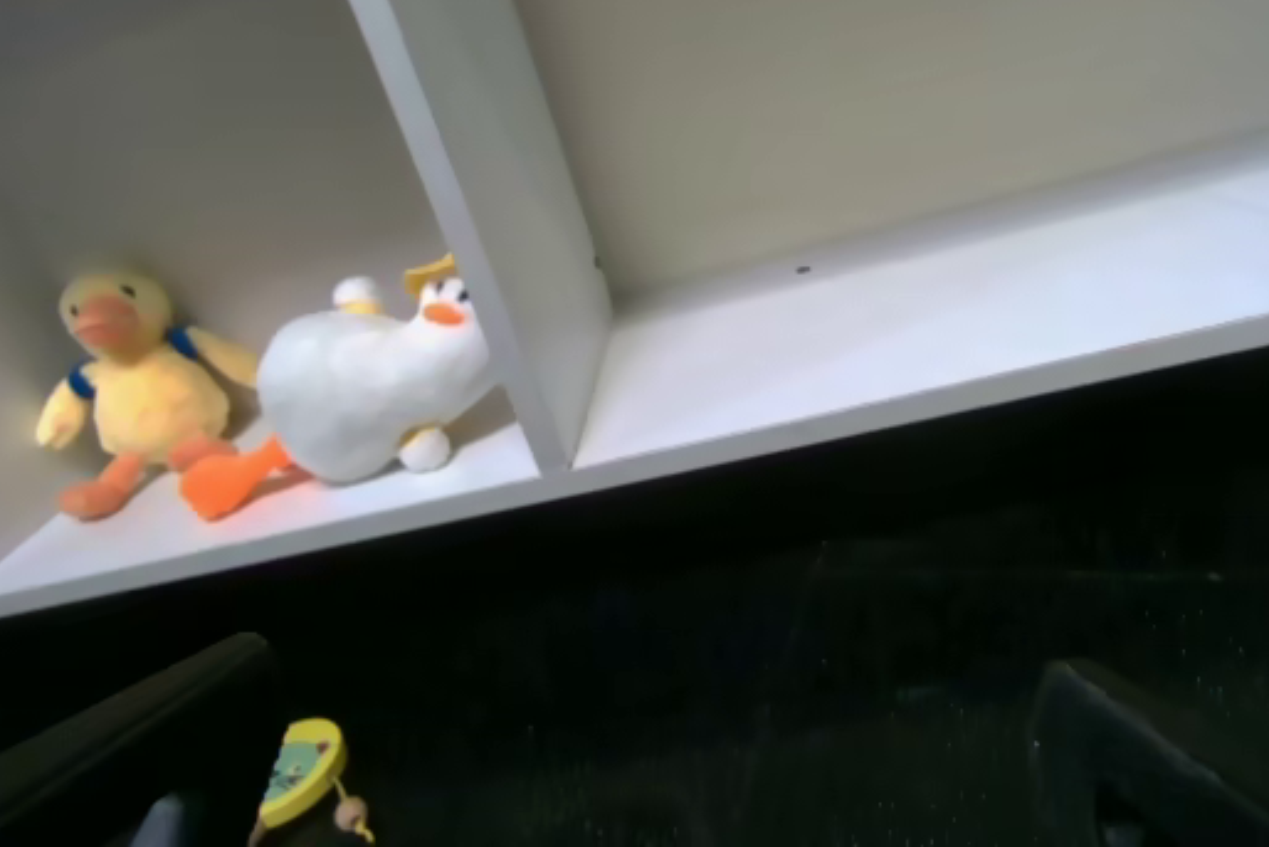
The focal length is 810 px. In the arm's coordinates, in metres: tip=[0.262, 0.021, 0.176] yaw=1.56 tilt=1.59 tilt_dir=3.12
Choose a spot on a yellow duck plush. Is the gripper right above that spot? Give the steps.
Yellow duck plush: pixel (154, 391)
Spot straight below the gripper: below the image
Error right in the image: about -0.298 m
Error up in the image: about 0.307 m
Image right, in the arm's axes = (cos(yaw), sin(yaw)) = (cos(1.56), sin(1.56)) = (0.011, 1.000)
Image up, in the arm's axes = (-sin(yaw), cos(yaw)) = (-1.000, 0.011)
Move = error right * image right + error up * image up = -0.298 * (0.011, 1.000) + 0.307 * (-1.000, 0.011) = (-0.310, -0.295) m
Goal = tip + move = (0.262, 0.021) + (-0.310, -0.295) = (-0.048, -0.274) m
Distance to move = sqrt((-0.310)^2 + (-0.295)^2) = 0.428 m
Lined up (within 0.02 m)? 0.428 >= 0.02, so no
